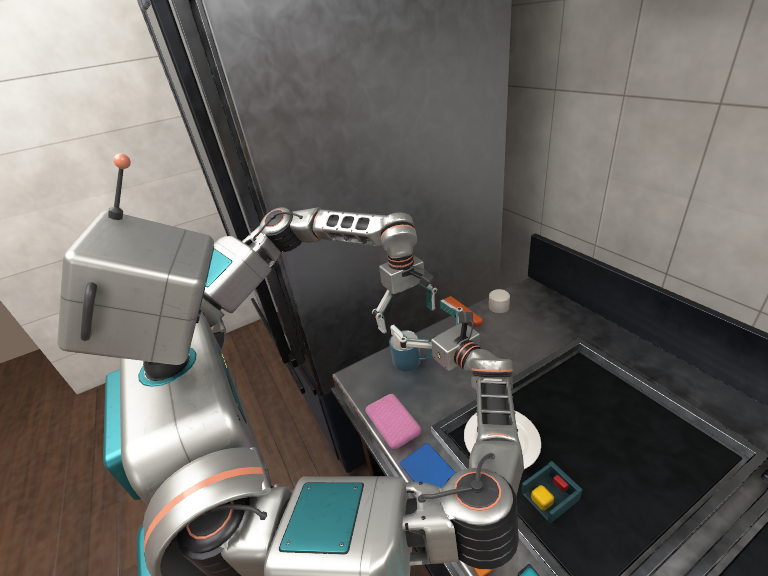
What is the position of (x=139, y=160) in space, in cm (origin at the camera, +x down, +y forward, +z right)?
(-72.7, 230.7, -139.4)

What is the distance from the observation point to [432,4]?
1.171 m

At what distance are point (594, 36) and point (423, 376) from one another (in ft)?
4.383

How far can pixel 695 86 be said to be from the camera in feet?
4.046

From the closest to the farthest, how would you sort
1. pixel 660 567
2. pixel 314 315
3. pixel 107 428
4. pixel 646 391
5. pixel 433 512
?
pixel 433 512 → pixel 107 428 → pixel 660 567 → pixel 646 391 → pixel 314 315

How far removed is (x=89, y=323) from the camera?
1.792 ft

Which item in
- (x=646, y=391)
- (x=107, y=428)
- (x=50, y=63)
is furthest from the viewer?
(x=50, y=63)

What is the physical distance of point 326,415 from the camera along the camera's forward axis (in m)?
1.784

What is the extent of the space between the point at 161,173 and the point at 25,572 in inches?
80.64

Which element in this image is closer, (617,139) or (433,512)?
(433,512)

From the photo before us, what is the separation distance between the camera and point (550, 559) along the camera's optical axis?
0.758 metres

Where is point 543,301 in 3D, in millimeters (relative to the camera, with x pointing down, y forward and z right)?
(48, 1424, 562)

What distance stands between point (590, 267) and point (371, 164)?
2.531ft

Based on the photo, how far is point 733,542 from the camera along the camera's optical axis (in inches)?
29.29

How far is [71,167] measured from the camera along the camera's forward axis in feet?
7.113

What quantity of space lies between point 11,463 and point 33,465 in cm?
15.5

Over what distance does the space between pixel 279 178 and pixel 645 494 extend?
1.180 m

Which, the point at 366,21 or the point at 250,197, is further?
the point at 250,197

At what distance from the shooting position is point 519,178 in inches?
78.53

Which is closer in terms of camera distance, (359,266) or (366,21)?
(366,21)

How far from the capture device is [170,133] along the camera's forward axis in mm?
2324

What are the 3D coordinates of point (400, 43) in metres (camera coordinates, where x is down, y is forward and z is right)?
(-0.710, 1.174, 0.048)

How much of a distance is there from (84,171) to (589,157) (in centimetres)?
252.7
